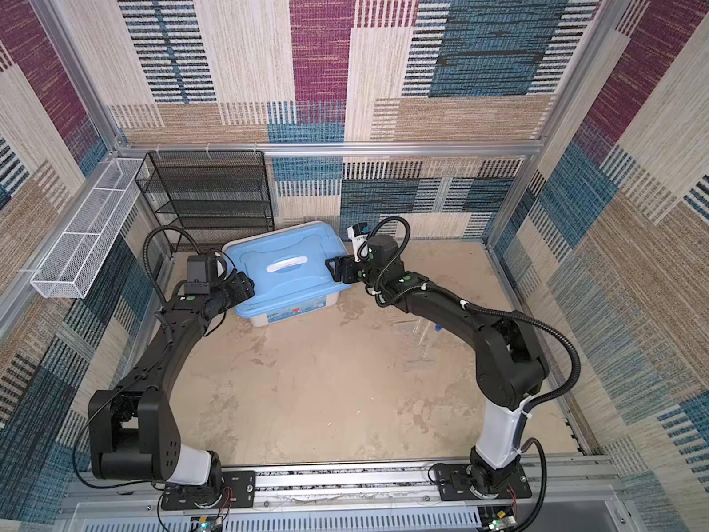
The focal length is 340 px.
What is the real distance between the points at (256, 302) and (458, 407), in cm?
57.8
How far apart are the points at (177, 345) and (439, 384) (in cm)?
68.6
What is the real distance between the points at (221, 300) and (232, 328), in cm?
31.2
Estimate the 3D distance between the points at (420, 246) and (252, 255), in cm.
63.8
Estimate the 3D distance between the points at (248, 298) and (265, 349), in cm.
23.4
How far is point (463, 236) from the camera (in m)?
1.287
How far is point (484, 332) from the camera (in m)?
0.530
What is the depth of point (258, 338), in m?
0.990
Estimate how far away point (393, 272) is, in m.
0.731
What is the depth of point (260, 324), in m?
1.008
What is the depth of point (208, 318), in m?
0.622
